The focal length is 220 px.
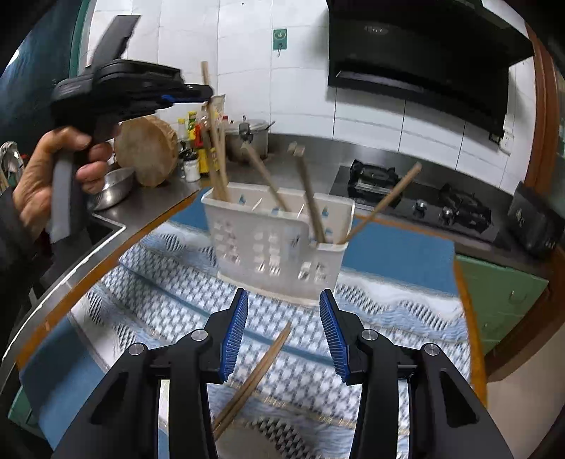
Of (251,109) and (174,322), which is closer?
(174,322)

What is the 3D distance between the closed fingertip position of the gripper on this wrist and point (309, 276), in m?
0.160

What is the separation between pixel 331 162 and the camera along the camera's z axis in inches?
39.67

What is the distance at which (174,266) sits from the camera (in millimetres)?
366

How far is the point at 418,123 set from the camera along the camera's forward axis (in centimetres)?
75.2

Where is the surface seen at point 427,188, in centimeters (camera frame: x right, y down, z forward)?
(68.7, -24.6, 83.7)

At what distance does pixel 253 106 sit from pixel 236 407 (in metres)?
1.205

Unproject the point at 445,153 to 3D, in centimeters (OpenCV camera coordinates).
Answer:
(79.8, -42.0, 76.9)

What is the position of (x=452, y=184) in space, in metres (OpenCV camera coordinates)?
(0.848, -0.277, 0.807)

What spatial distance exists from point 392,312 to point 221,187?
31.8 cm

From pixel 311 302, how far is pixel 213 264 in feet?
0.617

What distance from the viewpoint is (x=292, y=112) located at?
37.35 inches

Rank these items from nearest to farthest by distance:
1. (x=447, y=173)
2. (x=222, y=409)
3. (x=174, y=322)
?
1. (x=222, y=409)
2. (x=174, y=322)
3. (x=447, y=173)

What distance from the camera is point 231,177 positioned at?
80.6 cm

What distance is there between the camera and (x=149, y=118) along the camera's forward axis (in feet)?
1.929

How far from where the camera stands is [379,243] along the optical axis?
414 millimetres

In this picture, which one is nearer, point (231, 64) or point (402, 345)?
point (402, 345)

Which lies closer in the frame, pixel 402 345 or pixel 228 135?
pixel 402 345

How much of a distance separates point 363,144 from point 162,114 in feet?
3.054

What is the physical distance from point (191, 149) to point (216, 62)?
2.104ft

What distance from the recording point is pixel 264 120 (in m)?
0.929

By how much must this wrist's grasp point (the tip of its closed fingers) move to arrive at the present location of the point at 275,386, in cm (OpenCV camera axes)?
(-0.8, 13.4, 8.4)

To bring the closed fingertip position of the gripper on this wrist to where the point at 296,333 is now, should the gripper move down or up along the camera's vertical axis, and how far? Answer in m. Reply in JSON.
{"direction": "down", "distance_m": 0.088}

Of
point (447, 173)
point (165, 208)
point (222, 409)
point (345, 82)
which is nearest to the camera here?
point (222, 409)

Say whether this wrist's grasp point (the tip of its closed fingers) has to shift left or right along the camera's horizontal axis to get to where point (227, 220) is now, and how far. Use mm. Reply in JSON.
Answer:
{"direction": "left", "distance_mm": 69}

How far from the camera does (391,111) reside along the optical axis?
777 mm

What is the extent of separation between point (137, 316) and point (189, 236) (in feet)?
0.713
